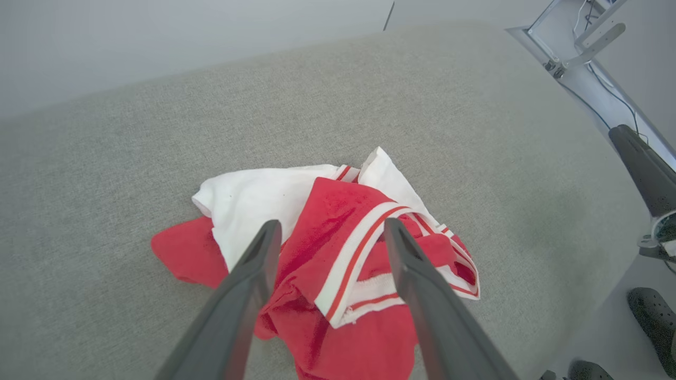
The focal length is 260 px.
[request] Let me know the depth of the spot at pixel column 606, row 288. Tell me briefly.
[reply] Estimated at 310 millimeters.
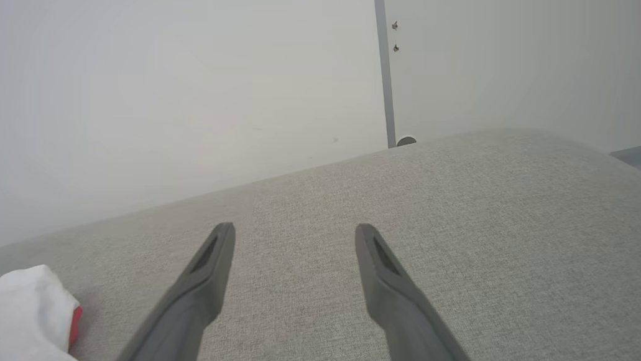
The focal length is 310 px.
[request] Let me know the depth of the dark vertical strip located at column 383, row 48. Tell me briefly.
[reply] Estimated at 544 millimeters.
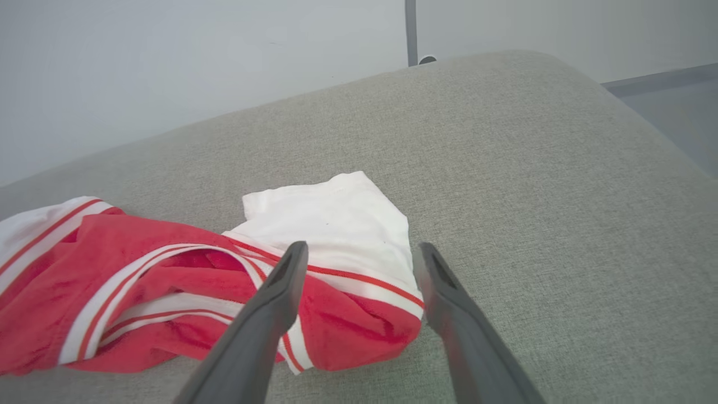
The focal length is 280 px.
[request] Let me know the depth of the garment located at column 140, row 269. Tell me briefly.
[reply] Estimated at 159 millimeters.
